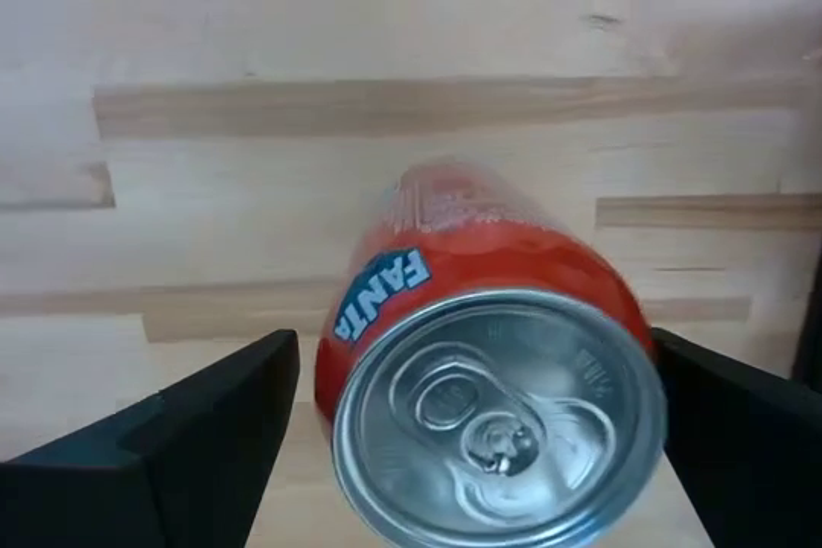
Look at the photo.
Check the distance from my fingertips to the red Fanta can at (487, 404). approx 2.6 cm
